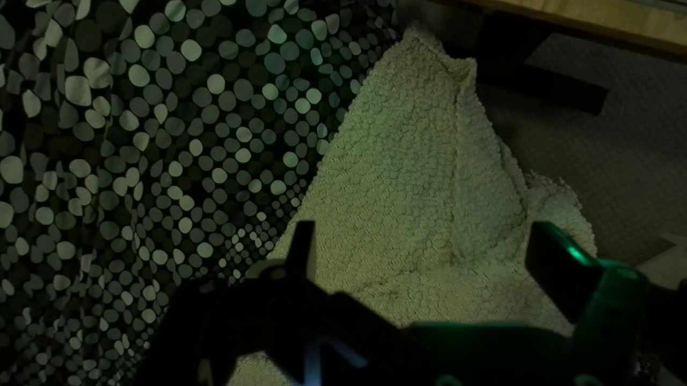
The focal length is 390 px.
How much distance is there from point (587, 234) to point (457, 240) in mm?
170

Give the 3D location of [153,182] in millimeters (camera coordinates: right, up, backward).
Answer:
(-286, 19, -586)

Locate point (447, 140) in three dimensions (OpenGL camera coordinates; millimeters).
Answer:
(157, 84, -609)

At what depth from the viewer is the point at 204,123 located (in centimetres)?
56.3

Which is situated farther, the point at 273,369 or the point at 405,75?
the point at 405,75

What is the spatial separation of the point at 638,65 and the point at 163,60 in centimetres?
114.8

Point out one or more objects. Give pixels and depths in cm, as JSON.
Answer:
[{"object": "fleece", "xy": [396, 161], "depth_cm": 56.4}]

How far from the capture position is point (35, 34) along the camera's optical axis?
0.623 m

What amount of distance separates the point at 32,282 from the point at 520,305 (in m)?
0.781

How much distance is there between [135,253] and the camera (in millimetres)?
614

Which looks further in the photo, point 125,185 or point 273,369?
point 125,185

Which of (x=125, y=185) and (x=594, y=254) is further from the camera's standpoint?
(x=125, y=185)

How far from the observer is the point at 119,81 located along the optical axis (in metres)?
0.573

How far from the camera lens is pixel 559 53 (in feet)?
3.542

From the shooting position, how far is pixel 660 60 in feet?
3.374

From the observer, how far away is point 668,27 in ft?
1.389

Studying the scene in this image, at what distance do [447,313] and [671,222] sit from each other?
98.3cm

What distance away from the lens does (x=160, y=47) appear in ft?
1.835
